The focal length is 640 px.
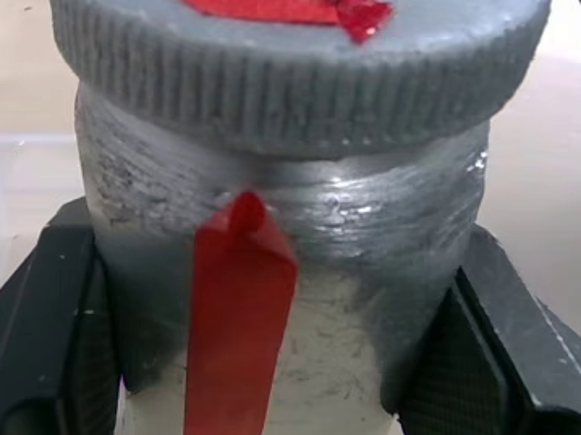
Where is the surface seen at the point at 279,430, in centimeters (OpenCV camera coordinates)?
(-0.1, 2.4, 7.4)

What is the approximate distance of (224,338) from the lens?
0.209ft

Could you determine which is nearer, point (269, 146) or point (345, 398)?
point (269, 146)

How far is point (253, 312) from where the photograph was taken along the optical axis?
0.062 meters

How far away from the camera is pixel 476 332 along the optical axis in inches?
2.69

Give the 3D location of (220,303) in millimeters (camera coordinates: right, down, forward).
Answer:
(-7, 8, 61)

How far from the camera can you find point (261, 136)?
5.3 centimetres

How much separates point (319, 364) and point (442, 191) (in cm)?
2.2

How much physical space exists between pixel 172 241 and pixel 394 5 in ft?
0.097

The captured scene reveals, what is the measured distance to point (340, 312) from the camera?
64mm

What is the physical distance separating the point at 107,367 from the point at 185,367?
0.035 feet

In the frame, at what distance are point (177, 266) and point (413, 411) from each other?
39mm

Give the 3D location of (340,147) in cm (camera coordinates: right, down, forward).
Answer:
(0.4, -0.6, 5.4)

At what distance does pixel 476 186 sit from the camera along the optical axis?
6.7 centimetres

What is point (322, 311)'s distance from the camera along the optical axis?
6.3 centimetres

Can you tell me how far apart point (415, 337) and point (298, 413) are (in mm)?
15

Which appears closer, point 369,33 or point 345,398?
point 369,33

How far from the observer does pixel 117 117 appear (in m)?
0.057

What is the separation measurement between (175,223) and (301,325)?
0.052 feet

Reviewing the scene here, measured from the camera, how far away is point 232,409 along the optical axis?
71mm
